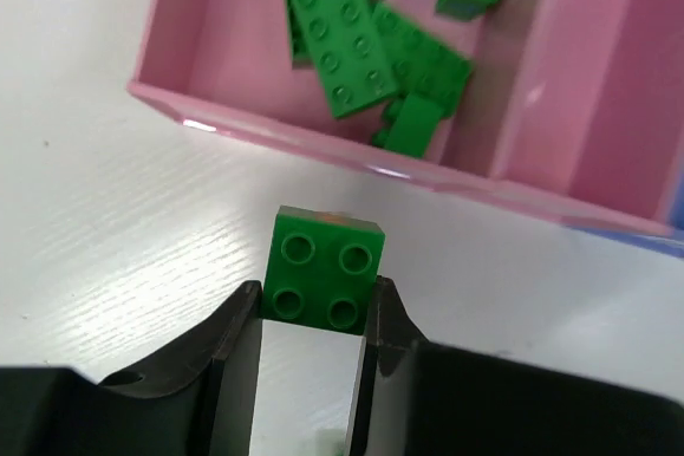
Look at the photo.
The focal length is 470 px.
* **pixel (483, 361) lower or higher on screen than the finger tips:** lower
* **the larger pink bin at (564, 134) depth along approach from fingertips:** 12.5 centimeters
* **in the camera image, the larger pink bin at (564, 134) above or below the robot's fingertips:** above
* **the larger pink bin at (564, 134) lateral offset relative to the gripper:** 14.6 centimeters right
